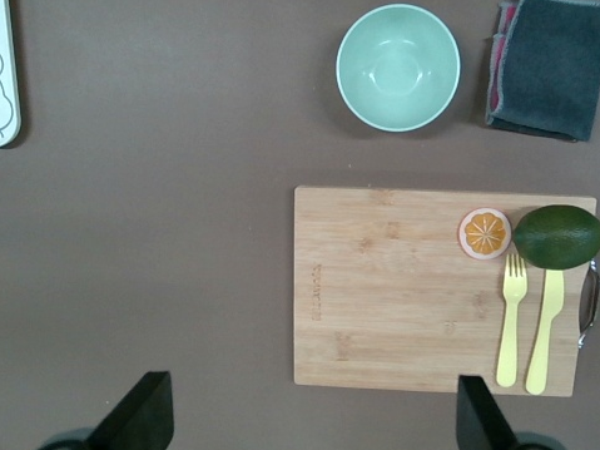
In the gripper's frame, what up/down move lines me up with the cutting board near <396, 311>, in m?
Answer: down: 0.104
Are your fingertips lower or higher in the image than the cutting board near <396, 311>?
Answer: lower
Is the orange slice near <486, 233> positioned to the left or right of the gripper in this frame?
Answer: right
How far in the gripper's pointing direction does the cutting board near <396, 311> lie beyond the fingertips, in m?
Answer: 0.390
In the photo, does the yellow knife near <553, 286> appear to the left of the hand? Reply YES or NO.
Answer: NO
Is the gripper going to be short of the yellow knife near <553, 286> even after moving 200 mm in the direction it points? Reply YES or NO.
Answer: YES
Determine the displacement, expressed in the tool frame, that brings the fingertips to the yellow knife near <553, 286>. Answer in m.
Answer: right: 0.241 / down: 0.070 / forward: 0.372
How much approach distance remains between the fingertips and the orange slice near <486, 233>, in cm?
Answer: 37.2
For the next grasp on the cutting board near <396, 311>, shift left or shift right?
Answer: right
